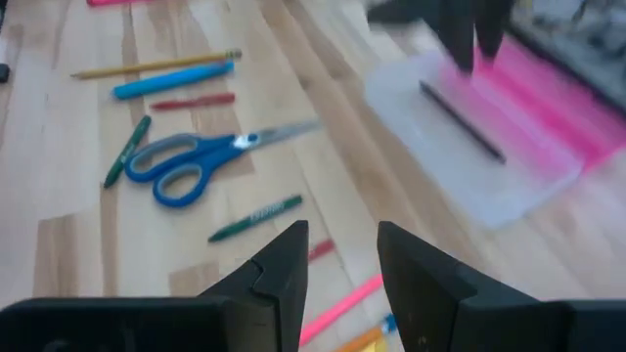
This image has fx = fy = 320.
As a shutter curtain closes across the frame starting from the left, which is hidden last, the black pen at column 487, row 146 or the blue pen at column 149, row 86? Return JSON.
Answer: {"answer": "the black pen"}
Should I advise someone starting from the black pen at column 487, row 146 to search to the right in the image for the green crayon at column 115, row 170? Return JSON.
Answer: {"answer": "no"}
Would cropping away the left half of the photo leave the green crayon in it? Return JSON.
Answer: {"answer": "no"}
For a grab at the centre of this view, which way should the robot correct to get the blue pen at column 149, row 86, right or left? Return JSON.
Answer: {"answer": "left"}
